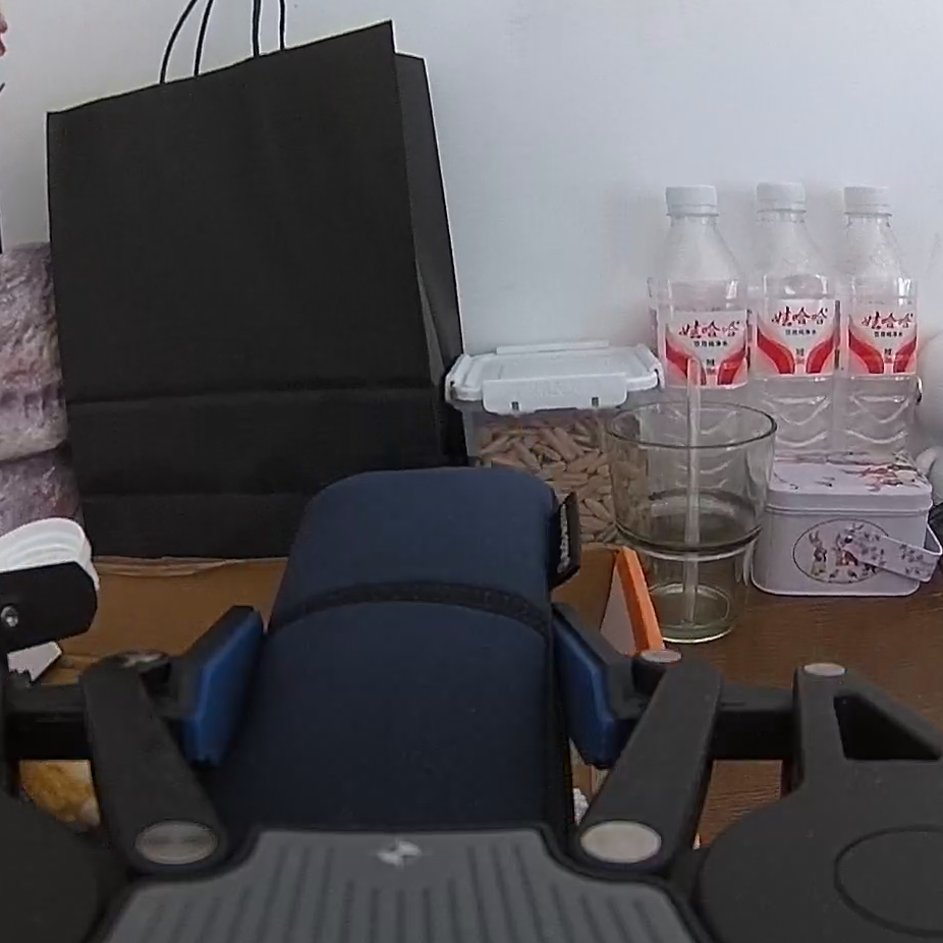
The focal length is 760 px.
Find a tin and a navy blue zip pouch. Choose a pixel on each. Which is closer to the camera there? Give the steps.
Tin: pixel (844, 530), depth ≈ 36.0 cm
Navy blue zip pouch: pixel (417, 622), depth ≈ 11.7 cm
Depths: 11.7 < 36.0
Closer to the camera: navy blue zip pouch
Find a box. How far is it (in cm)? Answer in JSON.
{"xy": [634, 603], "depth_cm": 26.5}
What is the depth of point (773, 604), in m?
0.375
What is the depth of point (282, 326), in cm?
42.5
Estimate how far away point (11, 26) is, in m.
0.517
